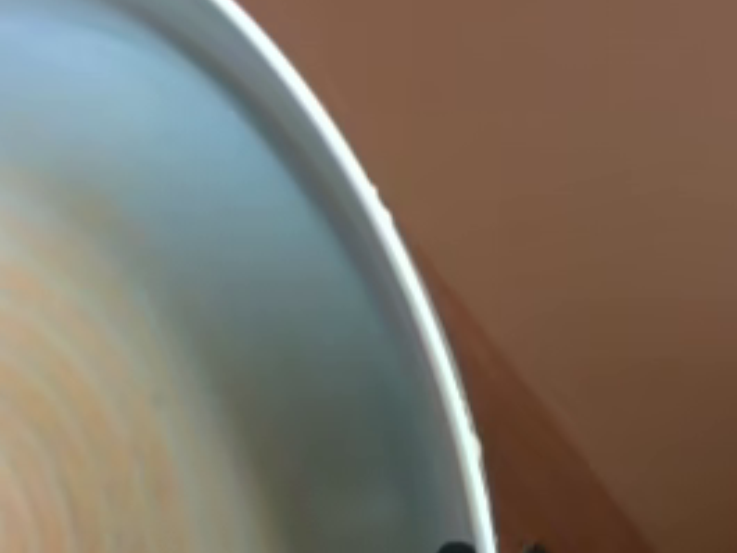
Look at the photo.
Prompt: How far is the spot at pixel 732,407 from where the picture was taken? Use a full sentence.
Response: The spot at pixel 732,407 appears at a camera distance of 63.4 cm.

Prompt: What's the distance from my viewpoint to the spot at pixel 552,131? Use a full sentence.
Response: In this image, the depth of the spot at pixel 552,131 is roughly 52.6 cm.

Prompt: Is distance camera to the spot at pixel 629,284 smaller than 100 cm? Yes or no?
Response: Yes.

